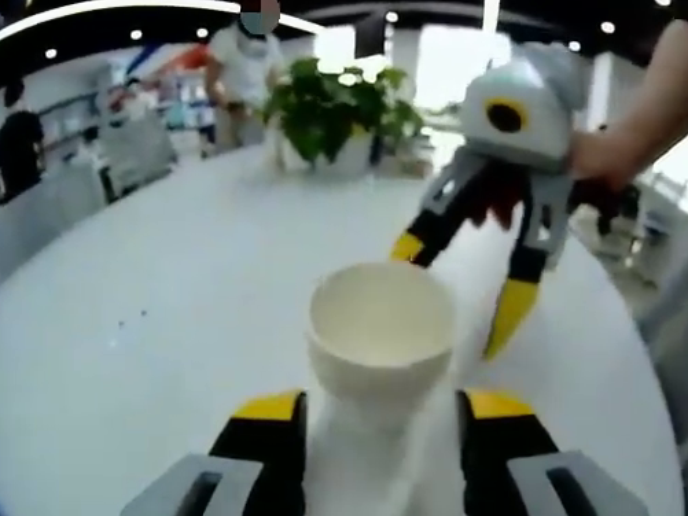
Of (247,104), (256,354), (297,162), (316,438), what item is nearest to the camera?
(316,438)

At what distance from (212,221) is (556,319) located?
56.3 cm

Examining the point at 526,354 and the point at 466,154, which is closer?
the point at 466,154

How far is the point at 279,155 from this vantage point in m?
0.730

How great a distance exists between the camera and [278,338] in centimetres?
26.5

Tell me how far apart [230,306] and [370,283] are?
0.216 m

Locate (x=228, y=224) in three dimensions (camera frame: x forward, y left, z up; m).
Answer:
(0.489, 0.205, 0.060)

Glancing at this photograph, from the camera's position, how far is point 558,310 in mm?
279

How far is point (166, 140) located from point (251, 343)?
7.288 ft

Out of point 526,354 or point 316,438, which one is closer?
point 316,438

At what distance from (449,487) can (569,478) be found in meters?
0.141

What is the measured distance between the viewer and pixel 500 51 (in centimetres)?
350.5

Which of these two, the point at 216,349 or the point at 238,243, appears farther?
the point at 238,243

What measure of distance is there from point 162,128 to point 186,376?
2.337 meters

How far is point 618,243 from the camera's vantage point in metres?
1.872

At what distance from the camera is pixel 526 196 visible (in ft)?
0.568

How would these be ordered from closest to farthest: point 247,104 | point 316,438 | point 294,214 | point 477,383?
point 316,438 → point 477,383 → point 294,214 → point 247,104

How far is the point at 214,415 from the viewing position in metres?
0.191

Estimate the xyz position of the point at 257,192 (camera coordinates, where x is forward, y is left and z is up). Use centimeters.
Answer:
(63.1, 19.7, 14.7)

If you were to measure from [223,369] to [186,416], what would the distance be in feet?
0.187

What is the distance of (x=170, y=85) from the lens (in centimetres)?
324.2

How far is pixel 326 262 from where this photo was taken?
0.376 m

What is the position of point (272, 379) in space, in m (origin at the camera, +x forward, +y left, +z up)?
(0.225, 0.062, -0.100)
